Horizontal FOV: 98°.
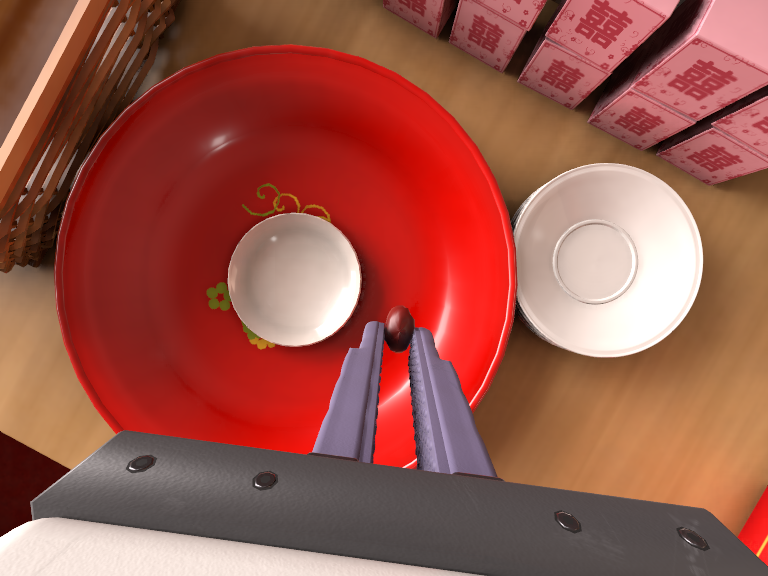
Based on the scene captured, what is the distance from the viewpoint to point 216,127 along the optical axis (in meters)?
0.275

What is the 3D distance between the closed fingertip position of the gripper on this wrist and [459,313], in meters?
0.089

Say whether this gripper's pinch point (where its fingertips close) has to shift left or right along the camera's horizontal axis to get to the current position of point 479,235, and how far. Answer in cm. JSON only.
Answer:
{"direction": "right", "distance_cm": 6.6}

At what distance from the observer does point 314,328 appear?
0.949 ft

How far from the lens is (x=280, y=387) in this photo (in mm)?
295

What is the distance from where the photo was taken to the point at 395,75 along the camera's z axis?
25.3cm

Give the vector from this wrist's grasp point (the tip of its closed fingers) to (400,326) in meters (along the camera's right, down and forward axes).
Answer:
(0.002, -0.012, -0.014)

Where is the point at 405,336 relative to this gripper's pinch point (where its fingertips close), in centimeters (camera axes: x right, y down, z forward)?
(0.5, -0.6, -1.3)

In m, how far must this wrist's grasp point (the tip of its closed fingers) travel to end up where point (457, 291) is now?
0.096

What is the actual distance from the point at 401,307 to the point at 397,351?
0.026 metres

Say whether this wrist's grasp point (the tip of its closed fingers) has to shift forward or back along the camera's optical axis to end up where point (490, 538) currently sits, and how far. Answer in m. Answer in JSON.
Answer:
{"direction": "back", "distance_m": 0.147}

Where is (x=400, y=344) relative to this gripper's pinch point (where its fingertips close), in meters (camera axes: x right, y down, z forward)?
(0.002, -0.001, -0.012)

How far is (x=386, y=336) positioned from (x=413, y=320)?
0.018 m

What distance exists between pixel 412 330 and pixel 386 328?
1.5 centimetres

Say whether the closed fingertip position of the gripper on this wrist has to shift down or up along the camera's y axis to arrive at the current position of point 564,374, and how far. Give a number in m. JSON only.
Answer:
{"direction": "down", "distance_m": 0.043}

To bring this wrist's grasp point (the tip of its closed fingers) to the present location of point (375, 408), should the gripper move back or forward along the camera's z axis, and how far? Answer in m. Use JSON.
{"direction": "back", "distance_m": 0.093}

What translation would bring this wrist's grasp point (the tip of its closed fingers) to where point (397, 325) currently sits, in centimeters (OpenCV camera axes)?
(0.0, -1.2, -1.4)

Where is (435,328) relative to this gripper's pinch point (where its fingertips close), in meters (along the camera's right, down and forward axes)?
(0.037, 0.001, 0.082)

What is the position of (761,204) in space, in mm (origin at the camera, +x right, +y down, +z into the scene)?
(333, -74, 295)

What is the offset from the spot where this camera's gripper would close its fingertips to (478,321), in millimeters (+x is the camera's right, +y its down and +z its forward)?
(66, -8, 55)
